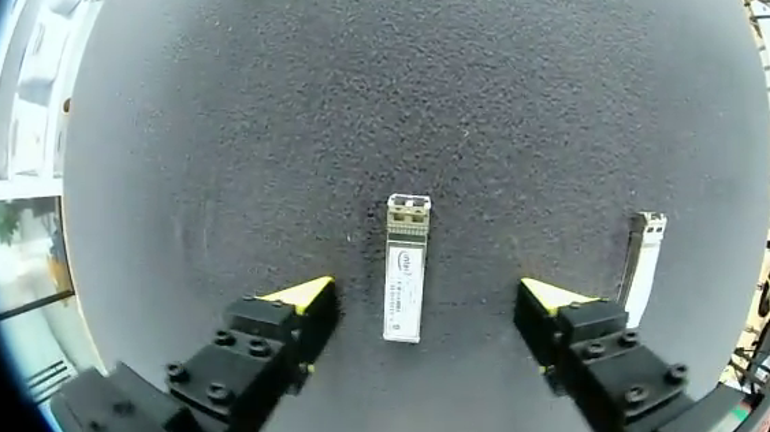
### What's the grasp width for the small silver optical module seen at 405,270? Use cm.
1.4 cm.

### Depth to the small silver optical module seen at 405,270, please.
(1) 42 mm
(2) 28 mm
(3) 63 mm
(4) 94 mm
(4) 94 mm

